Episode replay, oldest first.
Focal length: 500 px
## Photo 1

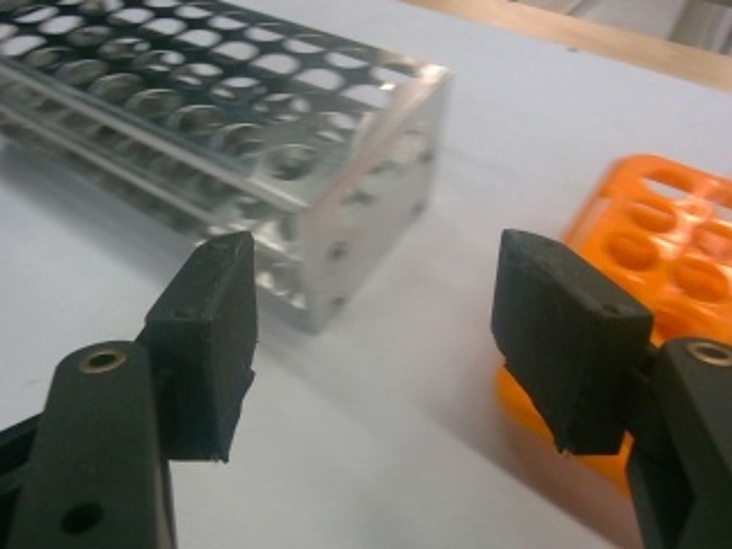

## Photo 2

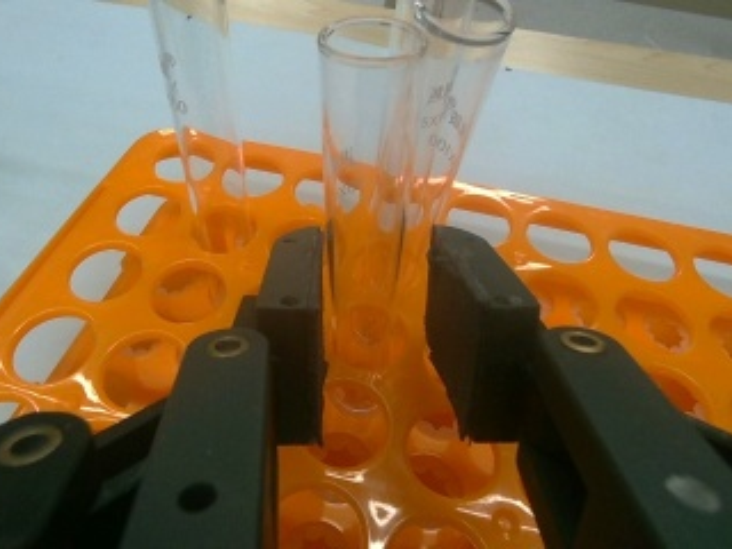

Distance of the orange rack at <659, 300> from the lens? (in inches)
5.2 inches
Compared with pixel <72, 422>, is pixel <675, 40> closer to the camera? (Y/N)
N
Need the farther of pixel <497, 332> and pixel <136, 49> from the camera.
pixel <136, 49>
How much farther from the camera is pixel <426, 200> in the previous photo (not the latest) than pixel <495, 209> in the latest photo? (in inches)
4.3 inches
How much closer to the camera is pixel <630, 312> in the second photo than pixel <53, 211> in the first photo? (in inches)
5.0 inches
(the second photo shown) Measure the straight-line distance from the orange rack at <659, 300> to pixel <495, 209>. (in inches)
1.9 inches
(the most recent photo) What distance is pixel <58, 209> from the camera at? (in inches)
7.8 inches
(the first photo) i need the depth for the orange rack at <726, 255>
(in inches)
7.0 inches
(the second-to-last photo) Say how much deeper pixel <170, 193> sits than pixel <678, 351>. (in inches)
5.4 inches
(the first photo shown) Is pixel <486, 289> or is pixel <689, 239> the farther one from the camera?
pixel <486, 289>
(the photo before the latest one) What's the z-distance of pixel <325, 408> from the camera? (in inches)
7.5 inches
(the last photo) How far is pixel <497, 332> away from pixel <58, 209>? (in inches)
7.7 inches
